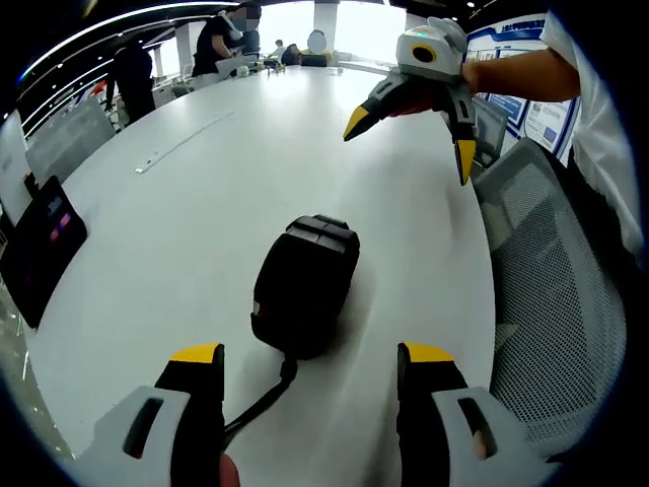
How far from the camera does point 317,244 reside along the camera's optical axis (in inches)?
4.18

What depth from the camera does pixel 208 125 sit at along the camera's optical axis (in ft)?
1.371

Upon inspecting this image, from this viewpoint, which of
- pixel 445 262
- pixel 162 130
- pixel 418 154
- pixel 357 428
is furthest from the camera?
pixel 162 130

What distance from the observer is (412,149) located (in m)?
0.375

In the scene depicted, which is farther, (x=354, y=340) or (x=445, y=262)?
(x=445, y=262)

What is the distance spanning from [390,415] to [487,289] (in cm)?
17.7

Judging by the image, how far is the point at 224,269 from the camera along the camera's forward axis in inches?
7.61

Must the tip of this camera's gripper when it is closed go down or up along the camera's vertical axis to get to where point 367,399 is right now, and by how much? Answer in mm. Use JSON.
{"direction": "down", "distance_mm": 60}

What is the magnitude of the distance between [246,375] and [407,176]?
1.093 ft

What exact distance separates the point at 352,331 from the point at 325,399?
61 mm

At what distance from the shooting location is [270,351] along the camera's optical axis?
0.496ft

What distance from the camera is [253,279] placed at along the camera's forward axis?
0.621 feet

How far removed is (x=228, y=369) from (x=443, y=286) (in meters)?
0.215

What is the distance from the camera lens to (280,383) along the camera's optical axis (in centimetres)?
12.9

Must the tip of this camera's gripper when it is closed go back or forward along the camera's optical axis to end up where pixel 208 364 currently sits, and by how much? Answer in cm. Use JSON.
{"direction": "back", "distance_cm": 3.7}

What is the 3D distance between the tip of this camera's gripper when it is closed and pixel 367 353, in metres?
0.060

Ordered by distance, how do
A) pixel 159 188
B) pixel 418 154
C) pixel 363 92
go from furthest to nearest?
pixel 363 92, pixel 418 154, pixel 159 188

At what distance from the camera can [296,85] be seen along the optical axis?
0.705m

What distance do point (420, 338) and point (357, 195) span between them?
0.184 meters

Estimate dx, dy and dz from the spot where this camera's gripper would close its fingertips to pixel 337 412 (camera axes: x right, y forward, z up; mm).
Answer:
(10, 9, -66)

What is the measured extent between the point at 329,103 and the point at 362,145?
0.287m

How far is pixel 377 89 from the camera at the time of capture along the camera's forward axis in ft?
0.689

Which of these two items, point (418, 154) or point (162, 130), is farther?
point (162, 130)

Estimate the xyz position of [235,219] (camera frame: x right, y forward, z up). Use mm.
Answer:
(-95, 232, 30)

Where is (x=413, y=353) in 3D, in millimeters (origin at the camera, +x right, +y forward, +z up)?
(47, 90, -54)

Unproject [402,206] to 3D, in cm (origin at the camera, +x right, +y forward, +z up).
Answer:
(10.7, 26.0, 5.1)
